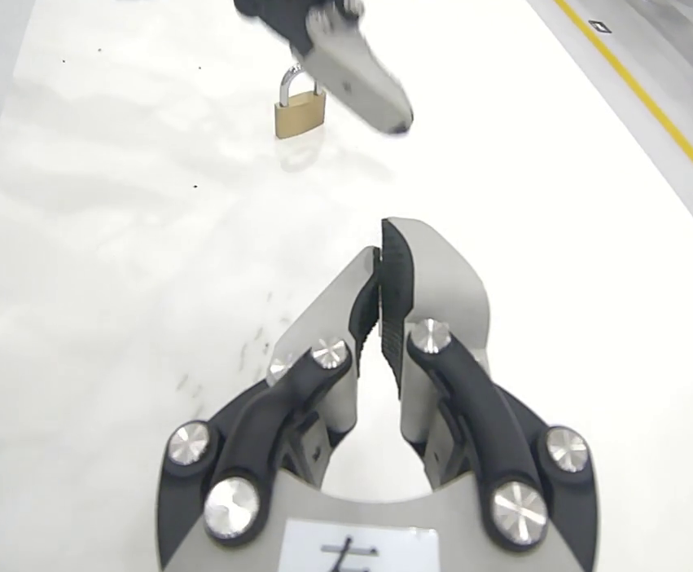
1. What's the range from the camera to the white table seen at (569, 241)?
12.2 inches
2. depth from camera for pixel (536, 301)
11.0 inches
3. When you look at this photo, can you tell me which of the two, pixel (124, 451) or the small brass padlock, is positioned farther away from the camera that took it?
The small brass padlock
4. For this image, determine the depth of pixel (37, 465).
7.8 inches
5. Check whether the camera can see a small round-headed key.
No
